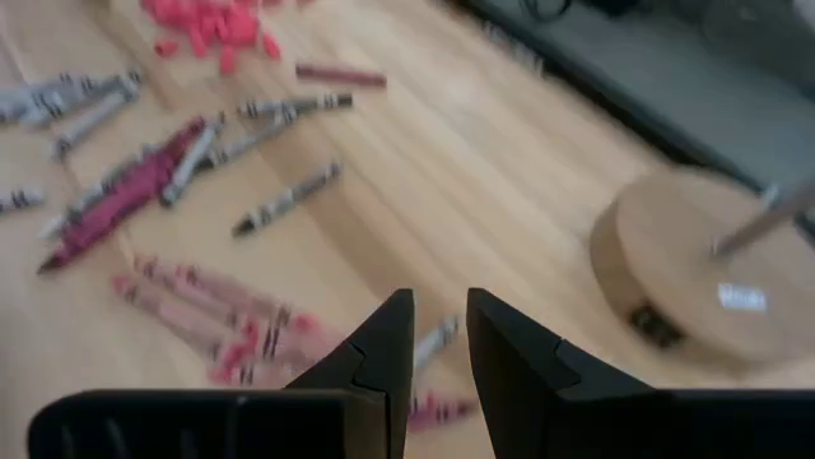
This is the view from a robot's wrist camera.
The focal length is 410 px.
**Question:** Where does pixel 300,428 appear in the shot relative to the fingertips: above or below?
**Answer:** Pixel 300,428 appears below the fingertips in the shot.

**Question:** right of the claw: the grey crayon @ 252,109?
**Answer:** No.

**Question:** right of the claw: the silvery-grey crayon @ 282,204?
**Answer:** No.

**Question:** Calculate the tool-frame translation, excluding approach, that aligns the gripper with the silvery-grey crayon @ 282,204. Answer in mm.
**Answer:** Go 94 mm to the left and 26 mm down.

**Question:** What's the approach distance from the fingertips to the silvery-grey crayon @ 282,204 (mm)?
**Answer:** 174 mm ahead.

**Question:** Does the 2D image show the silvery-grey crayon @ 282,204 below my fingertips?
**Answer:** No.

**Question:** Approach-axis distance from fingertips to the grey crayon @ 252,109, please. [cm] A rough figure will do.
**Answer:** Close to 24 cm.

